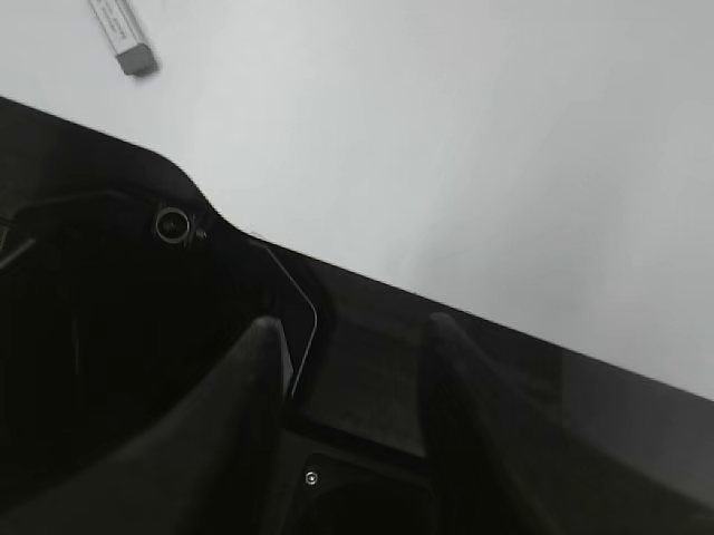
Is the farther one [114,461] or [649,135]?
[649,135]

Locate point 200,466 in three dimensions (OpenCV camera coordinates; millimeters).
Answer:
(-19, 27, 67)

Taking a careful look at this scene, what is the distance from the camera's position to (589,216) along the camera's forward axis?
282 millimetres

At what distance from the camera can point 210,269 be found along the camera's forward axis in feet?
0.925

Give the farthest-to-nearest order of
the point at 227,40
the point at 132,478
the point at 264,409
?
the point at 227,40
the point at 264,409
the point at 132,478

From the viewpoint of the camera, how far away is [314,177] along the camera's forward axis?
279 millimetres

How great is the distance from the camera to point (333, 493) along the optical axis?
0.279 meters

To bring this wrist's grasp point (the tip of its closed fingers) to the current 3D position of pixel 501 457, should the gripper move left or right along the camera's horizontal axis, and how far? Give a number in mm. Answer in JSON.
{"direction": "right", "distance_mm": 19}

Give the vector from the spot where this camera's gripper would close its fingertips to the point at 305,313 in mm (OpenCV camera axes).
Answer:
(-28, 9, 165)

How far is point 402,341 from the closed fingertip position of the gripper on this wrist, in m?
0.170

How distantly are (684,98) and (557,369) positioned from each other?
152mm

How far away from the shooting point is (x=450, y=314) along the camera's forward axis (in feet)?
0.943

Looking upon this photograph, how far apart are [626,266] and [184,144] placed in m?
0.234

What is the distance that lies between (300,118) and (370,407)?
156 millimetres

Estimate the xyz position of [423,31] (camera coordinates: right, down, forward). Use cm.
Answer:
(3.1, -10.7, 27.2)

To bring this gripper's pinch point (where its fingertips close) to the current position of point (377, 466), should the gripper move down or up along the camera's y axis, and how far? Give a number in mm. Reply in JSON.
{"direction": "down", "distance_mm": 87}

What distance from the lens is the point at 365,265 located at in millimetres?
284

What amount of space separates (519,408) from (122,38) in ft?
0.832

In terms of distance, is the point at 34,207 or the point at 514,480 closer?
the point at 514,480

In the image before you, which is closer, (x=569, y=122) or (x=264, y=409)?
(x=264, y=409)

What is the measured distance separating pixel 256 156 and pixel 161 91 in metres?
0.056

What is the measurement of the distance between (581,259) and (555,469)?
236mm

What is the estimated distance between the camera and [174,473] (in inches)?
2.57

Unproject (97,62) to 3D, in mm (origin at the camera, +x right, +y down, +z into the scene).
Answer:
(-130, -91, 273)

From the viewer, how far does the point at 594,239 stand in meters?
0.283

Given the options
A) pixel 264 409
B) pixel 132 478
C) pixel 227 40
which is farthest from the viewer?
pixel 227 40

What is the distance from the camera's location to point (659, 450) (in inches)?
11.58
